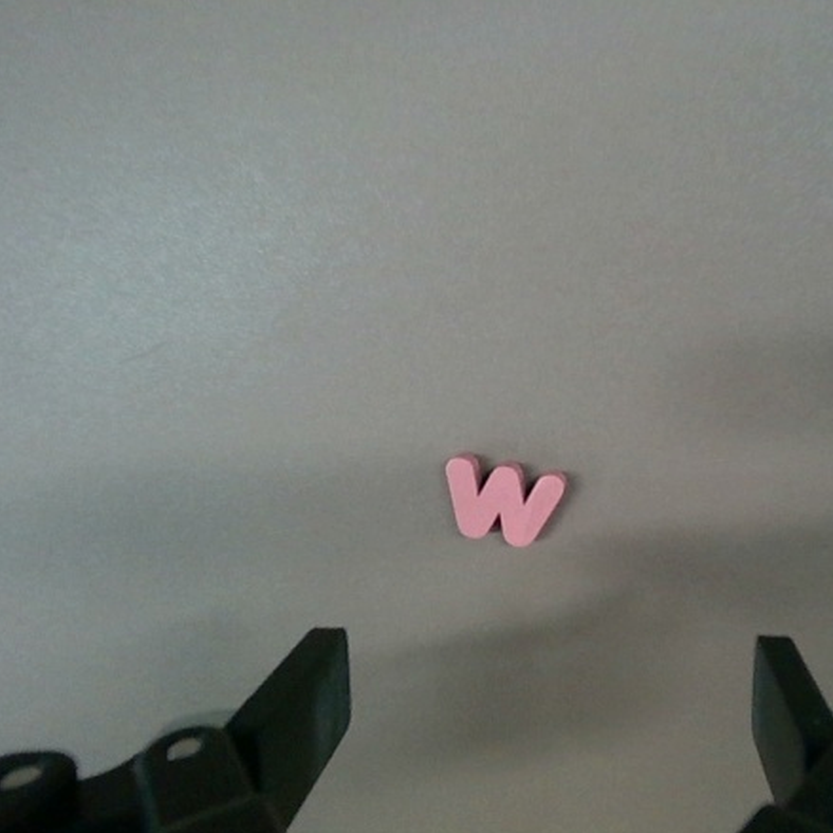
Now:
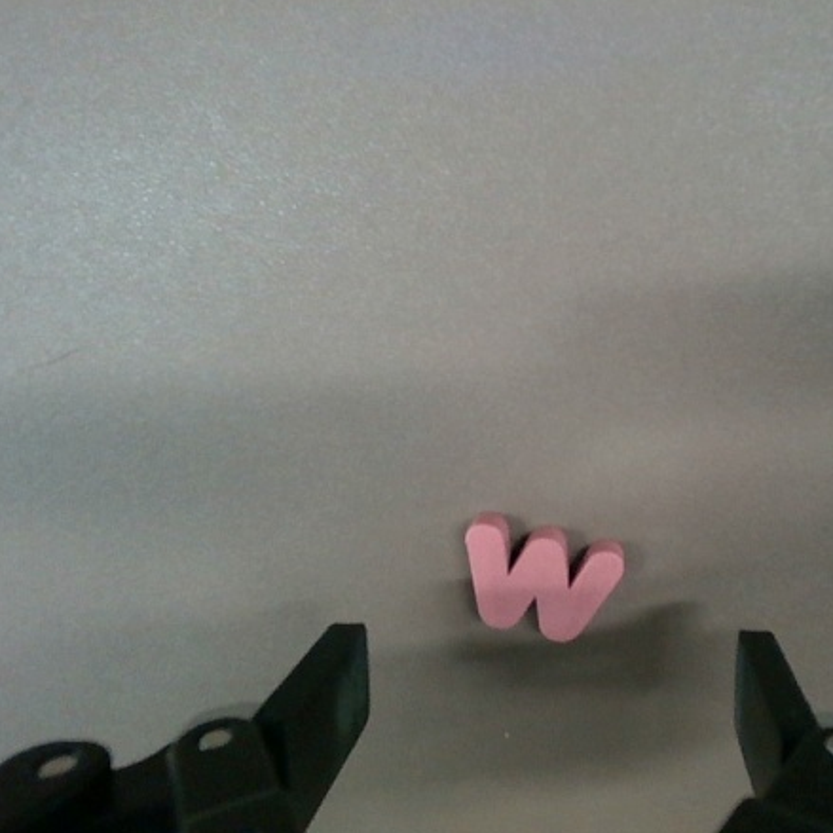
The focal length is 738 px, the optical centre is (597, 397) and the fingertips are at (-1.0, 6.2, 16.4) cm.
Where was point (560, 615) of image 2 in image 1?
[519, 525]
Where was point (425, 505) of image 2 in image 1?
[416, 448]
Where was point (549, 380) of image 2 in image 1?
[503, 350]
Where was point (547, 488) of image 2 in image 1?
[506, 432]
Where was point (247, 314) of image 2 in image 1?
[283, 312]
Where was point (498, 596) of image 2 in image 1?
[471, 512]
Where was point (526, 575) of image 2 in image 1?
[491, 496]
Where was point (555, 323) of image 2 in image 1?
[506, 308]
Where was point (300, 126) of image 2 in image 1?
[317, 175]
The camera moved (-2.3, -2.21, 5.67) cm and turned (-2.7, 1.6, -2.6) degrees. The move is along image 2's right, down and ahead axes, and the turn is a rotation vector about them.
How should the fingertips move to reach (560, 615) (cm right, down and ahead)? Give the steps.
Same point in image 1: (519, 525)
Lens distortion: small
With the camera's turn undone = (519, 525) rotated by (2.7, -1.6, 2.6) degrees = (494, 486)
Parallax in y = 486 - 615 = -129 px
Pixels from centre = 486 - 397 = 89 px
Depth = (focal length * move down - pixels from centre * move ahead) / parallax = (738 * (-2.21) - 89 * 5.67) / (-129) = (-1630.98 - 504.63) / (-129) = -2135.61 / (-129) = 16.6 cm
Right of the camera = (x - centre x) * depth / focal length = (560 - 597) * 16.6 / 738 = -0.8 cm
Down from the camera = (y - centre y) * depth / focal length = (615 - 397) * 16.6 / 738 = 4.9 cm
From the fingertips = (right, down, depth) - fingertips = (-0.8, 4.9, 16.6) - (-1.0, 6.2, 16.4) = (0.2, -1.3, 0.2) cm
Would closing now pinch that exact spot? maybe
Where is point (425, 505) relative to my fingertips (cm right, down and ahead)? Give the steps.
Same point in image 1: (416, 448)
Lens distortion: small
With the camera's turn undone = (416, 448) rotated by (2.7, -1.6, 2.6) degrees = (393, 405)
Parallax in y = 405 - 505 = -100 px
Pixels from centre = 405 - 397 = 8 px
Depth = (focal length * move down - pixels from centre * move ahead) / parallax = (738 * (-2.21) - 8 * 5.67) / (-100) = (-1630.98 - 45.36) / (-100) = -1676.34 / (-100) = 16.8 cm
Right of the camera = (x - centre x) * depth / focal length = (425 - 597) * 16.8 / 738 = -3.9 cm
Down from the camera = (y - centre y) * depth / focal length = (505 - 397) * 16.8 / 738 = 2.5 cm
From the fingertips = (right, down, depth) - fingertips = (-3.9, 2.5, 16.8) - (-1.0, 6.2, 16.4) = (-2.9, -3.7, 0.4) cm
Would closing now pinch that exact spot? no
